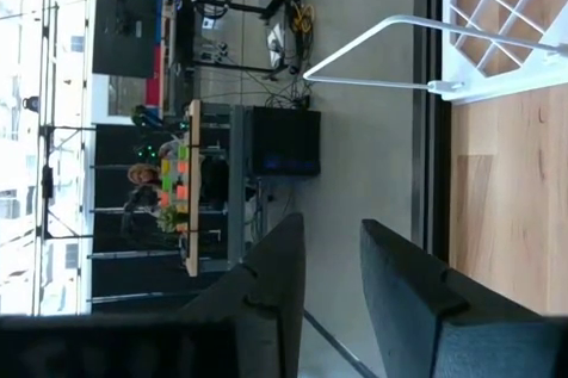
### Report the distance the white rack at <526, 26> lies ahead of the fingertips along the gripper's heading. In millimetres, please. Number only.
197

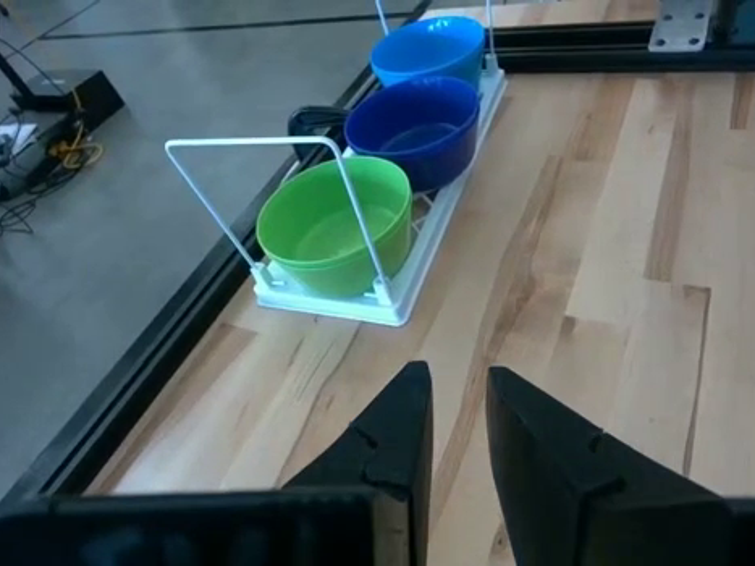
### Report the distance the rack at <383, 306> lies ahead of the fingertips along the gripper's heading. In millimetres, please. Number only.
261

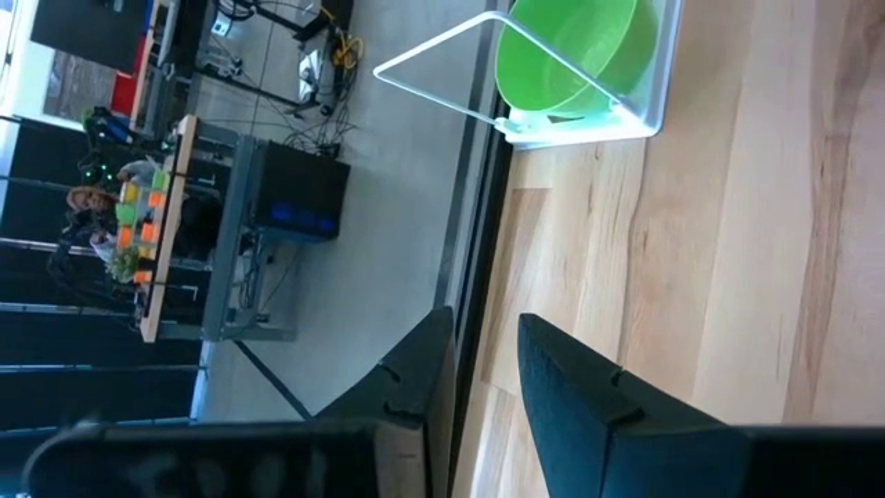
### Report the distance the white rack at <631, 119> lies ahead of the fingertips along the gripper's heading. In millimetres, please. Number only.
219

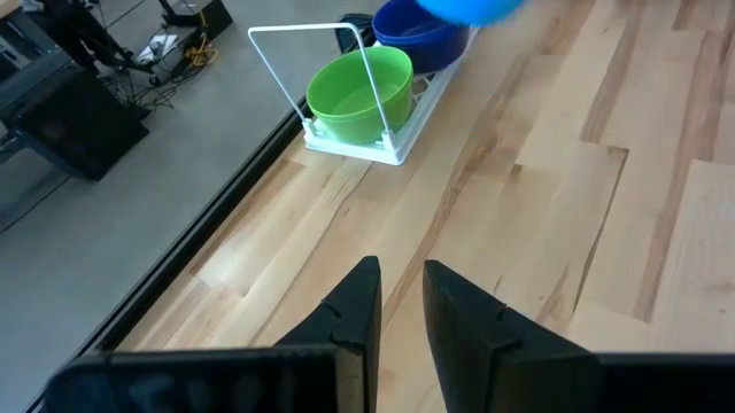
### Report the distance the green bowl at <340, 98> lies ahead of the fingertips along the gripper's heading. In millimetres, please. Number only.
386

